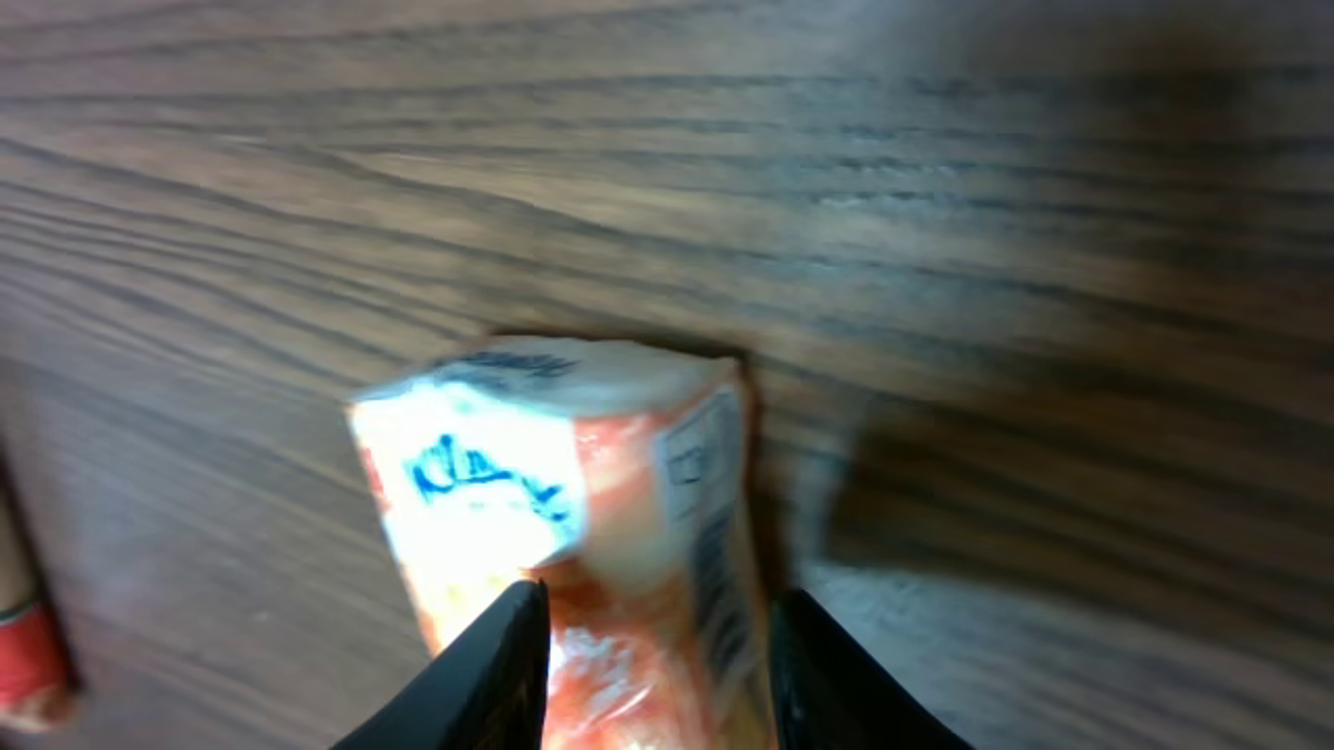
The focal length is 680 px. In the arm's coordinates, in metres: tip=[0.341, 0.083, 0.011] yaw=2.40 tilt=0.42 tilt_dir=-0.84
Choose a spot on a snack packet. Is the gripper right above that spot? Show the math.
Snack packet: pixel (553, 448)
Going straight down, the gripper lands at: (659, 620)
Offset right in the image ≈ -0.012 m
Offset up in the image ≈ 0.027 m
Image right, in the arm's axes = (cos(yaw), sin(yaw)) = (cos(2.40), sin(2.40)) = (-0.737, 0.675)
Image up, in the arm's axes = (-sin(yaw), cos(yaw)) = (-0.675, -0.737)
Move = offset right × image right + offset up × image up = -0.012 × (-0.737, 0.675) + 0.027 × (-0.675, -0.737) = (-0.009, -0.028) m
New position = tip + move = (0.341, 0.083) + (-0.009, -0.028) = (0.332, 0.055) m
Distance to move = √((-0.009)² + (-0.028)²) = 0.029 m
Lined up (within 0.02 m)? 0.029 ≥ 0.02, so no
